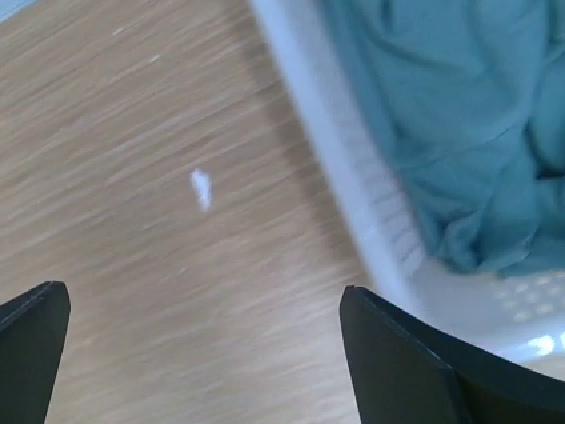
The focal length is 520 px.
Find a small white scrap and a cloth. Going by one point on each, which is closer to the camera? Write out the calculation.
Small white scrap: at (200, 182), depth: about 37.3 cm
Cloth: at (481, 28), depth: about 26.1 cm
Depths: 26.1 < 37.3
Answer: cloth
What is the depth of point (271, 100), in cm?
35.7
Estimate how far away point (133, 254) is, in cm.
38.9
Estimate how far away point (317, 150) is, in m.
0.25
